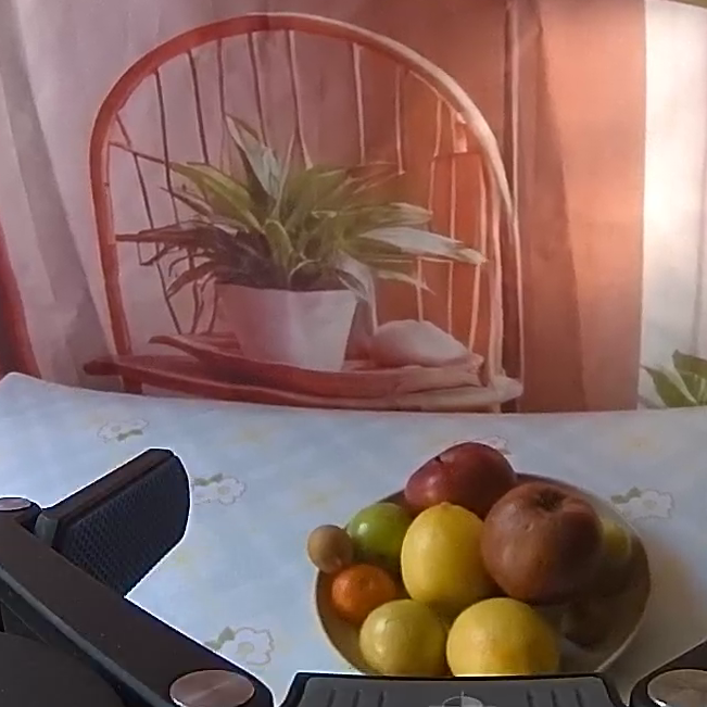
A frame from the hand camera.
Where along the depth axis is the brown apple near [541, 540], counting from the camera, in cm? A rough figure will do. 39
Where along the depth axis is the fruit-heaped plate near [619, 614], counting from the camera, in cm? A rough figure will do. 42
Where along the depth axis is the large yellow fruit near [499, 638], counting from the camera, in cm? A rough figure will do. 36
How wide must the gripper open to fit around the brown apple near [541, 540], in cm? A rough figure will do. 6
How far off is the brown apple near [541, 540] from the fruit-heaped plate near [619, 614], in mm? 82
